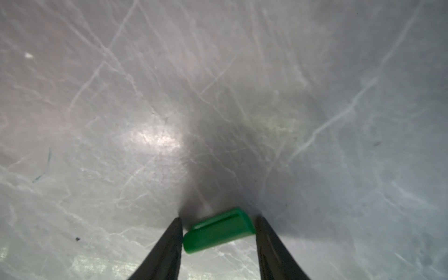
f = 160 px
The camera depth at the bright green pen cap located at (x=218, y=230) is 4 inches.
